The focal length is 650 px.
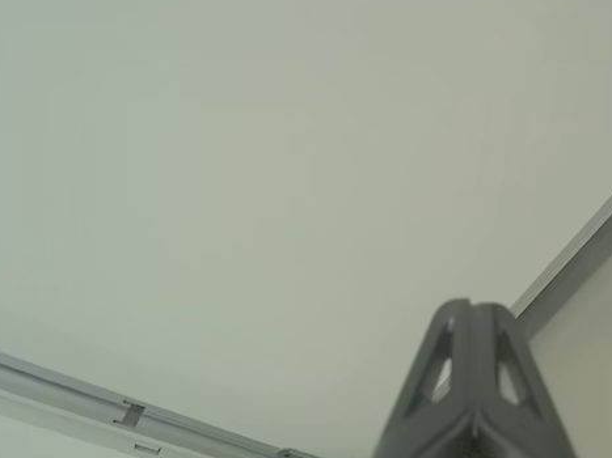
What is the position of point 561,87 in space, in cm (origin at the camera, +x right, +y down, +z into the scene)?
(29.8, -16.9, 72.6)

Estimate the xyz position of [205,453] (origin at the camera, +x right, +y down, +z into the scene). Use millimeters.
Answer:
(-158, 363, 1076)

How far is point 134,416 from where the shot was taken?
1.086 metres

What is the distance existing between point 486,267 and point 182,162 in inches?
16.58

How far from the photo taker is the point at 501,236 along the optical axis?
33.38 inches

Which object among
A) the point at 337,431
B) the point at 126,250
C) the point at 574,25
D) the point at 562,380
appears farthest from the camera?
the point at 337,431

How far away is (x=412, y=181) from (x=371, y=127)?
88 millimetres

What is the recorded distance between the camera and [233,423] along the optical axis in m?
1.111

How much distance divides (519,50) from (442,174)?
0.180m

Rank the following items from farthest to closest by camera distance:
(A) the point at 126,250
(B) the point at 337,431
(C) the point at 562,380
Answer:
(B) the point at 337,431
(A) the point at 126,250
(C) the point at 562,380

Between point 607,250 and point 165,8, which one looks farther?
point 607,250

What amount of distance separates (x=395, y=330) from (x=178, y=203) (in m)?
0.352

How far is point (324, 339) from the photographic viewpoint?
98.9cm

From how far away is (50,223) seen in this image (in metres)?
0.929

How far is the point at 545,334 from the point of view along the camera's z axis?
92.5 centimetres

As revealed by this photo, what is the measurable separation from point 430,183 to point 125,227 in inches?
15.94

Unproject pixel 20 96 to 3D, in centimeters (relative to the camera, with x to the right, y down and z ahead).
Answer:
(-32.1, -15.1, 83.4)

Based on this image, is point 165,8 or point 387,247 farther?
point 387,247

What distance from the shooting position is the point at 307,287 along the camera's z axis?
0.938m

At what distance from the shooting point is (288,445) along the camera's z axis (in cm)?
113.0

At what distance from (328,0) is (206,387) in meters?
0.638

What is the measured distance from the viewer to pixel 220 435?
3.658 feet
